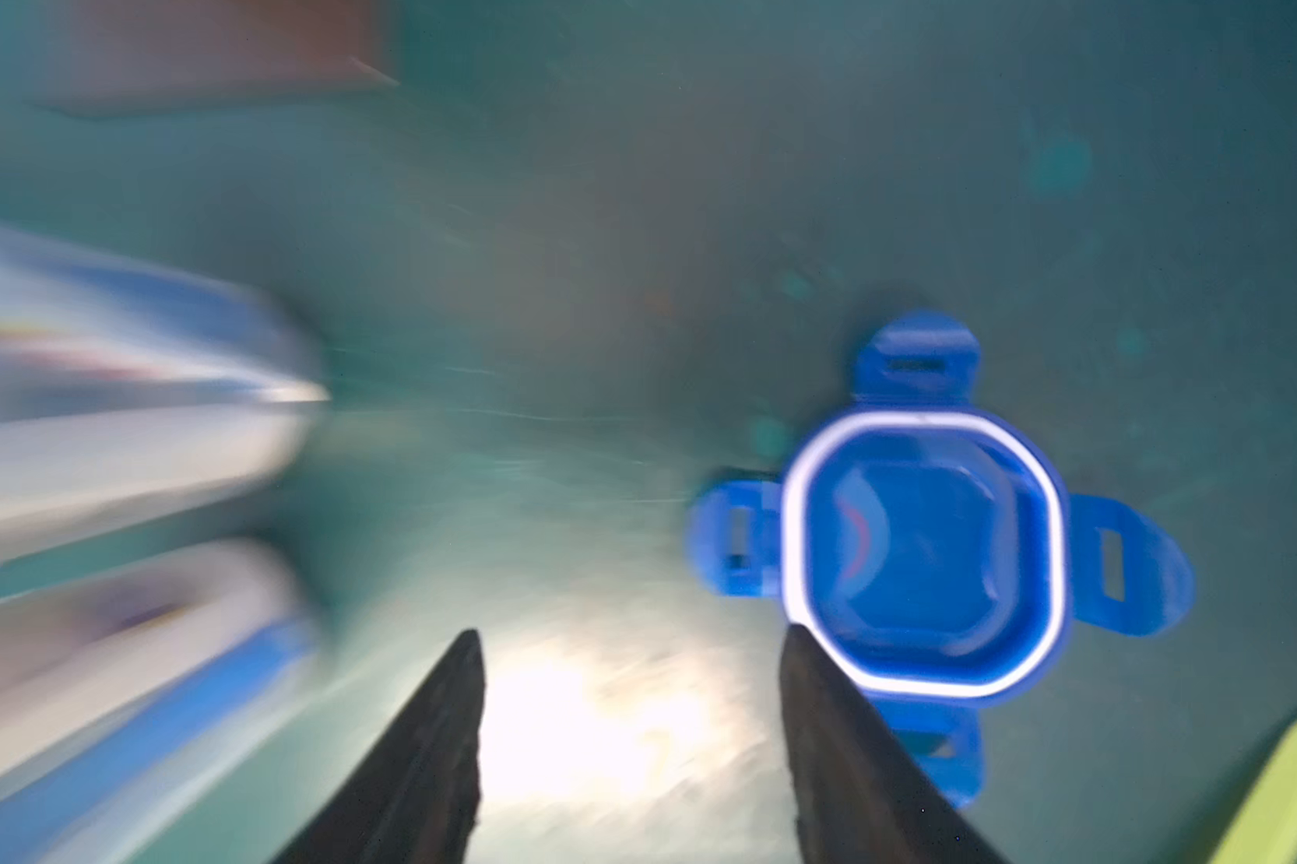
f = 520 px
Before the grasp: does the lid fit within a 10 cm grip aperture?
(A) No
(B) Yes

B

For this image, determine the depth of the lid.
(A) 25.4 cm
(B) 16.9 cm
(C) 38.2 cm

B

